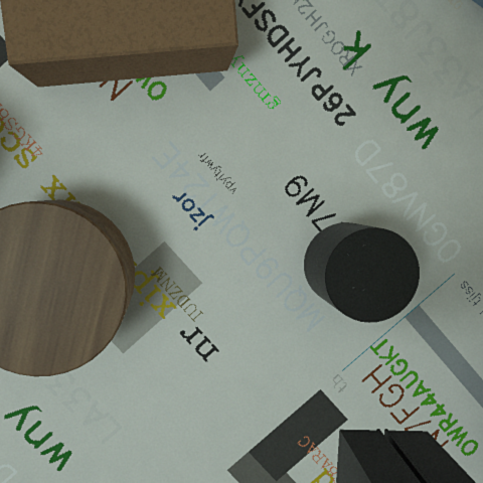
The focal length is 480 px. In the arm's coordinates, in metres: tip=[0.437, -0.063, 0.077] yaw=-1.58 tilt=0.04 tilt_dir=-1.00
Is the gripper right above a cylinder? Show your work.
Cylinder: pixel (362, 271)
Spot straight below the gripper: (286, 333)
Gap right in the picture ≈ 0.018 m
Gap up in the picture ≈ 0.029 m
Picture right, in the arm's axes = (cos(yaw), sin(yaw)) = (cos(-1.58), sin(-1.58)) = (-0.009, -1.000)
Picture up, in the arm's axes = (-sin(yaw), cos(yaw)) = (1.000, -0.009)
Move = gap right × picture right + gap up × picture up = 0.018 × (-0.009, -1.000) + 0.029 × (1.000, -0.009) = (0.029, -0.018) m
New position = tip + move = (0.437, -0.063) + (0.029, -0.018) = (0.466, -0.081) m
Distance to move = √(0.029² + (-0.018)²) = 0.034 m
Lined up (within 0.02 m)? 0.034 ≥ 0.02, so no
